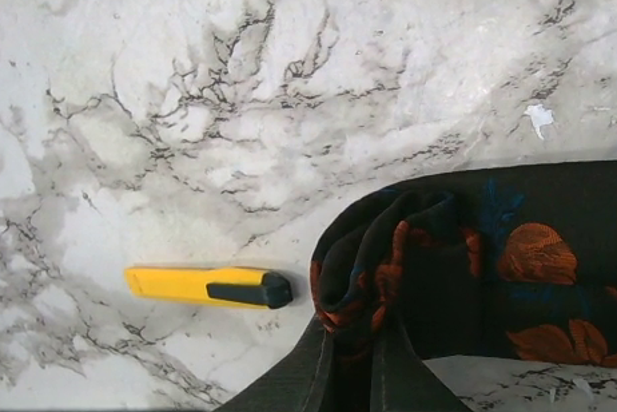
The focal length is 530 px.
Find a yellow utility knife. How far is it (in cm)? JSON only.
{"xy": [203, 286], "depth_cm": 20.8}
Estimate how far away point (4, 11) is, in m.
0.258
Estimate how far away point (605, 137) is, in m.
0.134
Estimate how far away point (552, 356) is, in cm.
14.4
